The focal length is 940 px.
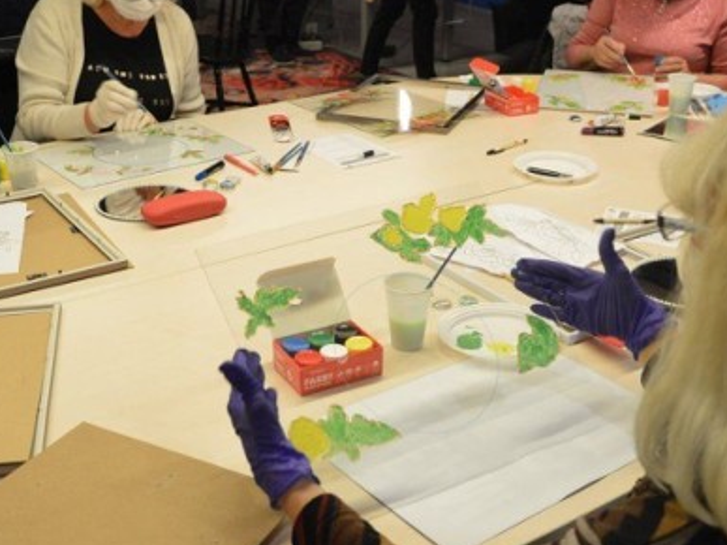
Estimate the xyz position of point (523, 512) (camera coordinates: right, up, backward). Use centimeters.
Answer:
(18, -26, -103)

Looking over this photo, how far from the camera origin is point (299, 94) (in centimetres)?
487

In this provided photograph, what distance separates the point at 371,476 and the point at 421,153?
45.7 inches

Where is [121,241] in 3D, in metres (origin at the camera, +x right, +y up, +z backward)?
(-0.43, 0.06, -1.67)

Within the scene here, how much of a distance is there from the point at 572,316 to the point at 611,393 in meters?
0.16

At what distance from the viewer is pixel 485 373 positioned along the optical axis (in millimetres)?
1282

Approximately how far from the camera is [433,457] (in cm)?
111

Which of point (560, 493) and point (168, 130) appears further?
point (168, 130)

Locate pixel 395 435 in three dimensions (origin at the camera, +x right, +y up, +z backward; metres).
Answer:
(0.04, -0.20, -1.15)

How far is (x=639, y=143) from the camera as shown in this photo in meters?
2.20

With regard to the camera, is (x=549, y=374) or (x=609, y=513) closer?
(x=609, y=513)

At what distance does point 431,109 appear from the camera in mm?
2381

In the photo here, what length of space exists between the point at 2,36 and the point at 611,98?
65.5 inches

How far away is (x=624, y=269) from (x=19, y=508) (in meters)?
0.82

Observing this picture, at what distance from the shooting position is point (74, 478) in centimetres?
105

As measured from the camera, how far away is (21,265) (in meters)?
1.55

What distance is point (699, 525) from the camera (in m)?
0.75

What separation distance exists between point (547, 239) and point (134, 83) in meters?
1.19

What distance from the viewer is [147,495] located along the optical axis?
103 centimetres

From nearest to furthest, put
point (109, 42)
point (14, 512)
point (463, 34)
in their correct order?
point (14, 512) → point (109, 42) → point (463, 34)

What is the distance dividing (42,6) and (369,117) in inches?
32.3

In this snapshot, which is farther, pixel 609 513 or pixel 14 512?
pixel 14 512

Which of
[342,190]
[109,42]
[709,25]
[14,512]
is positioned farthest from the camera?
[709,25]
